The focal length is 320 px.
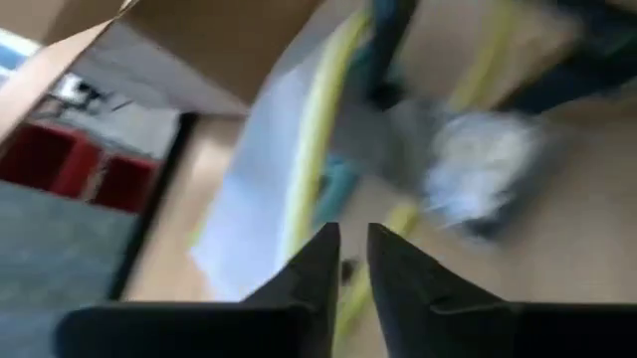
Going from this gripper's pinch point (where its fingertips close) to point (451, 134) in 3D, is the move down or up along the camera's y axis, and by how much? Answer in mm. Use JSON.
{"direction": "up", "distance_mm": 47}

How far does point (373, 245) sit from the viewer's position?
0.091 metres

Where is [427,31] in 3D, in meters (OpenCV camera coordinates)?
(0.087, -0.124, 0.262)

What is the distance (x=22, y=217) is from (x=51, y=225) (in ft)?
0.297

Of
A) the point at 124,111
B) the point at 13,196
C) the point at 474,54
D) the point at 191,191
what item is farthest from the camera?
the point at 124,111

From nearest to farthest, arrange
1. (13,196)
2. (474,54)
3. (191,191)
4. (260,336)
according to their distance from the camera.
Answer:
(260,336) < (474,54) < (191,191) < (13,196)

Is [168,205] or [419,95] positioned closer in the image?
[419,95]

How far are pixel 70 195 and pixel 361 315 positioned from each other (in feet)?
5.206

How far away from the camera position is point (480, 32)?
0.752 ft

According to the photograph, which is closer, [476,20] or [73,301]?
[476,20]

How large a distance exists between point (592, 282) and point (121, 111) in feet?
11.831

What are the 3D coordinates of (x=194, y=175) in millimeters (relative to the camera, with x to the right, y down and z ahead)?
(-174, -9, 443)

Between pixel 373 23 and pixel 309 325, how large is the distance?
0.565ft

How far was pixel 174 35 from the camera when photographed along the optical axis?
0.933 feet

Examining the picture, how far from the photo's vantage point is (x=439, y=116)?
8.47 inches

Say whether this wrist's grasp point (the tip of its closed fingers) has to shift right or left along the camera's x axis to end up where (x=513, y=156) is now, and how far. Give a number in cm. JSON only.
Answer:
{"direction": "right", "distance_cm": 9.1}

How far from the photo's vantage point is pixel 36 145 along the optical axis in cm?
130.1

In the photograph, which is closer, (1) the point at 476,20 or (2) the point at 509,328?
(2) the point at 509,328

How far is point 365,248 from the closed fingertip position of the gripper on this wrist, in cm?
12.2

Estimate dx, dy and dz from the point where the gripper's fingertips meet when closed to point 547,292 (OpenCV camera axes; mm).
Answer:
(99, 34, 44)

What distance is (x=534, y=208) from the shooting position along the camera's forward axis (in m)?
0.169

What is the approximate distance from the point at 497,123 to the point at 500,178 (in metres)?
0.029

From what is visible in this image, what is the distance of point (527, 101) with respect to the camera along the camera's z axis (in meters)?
0.154

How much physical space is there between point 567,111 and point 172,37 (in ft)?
0.991

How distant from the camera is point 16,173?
49.41 inches

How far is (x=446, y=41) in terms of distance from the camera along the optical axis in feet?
0.805

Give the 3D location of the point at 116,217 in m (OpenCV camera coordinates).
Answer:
(-0.892, 0.155, 1.397)
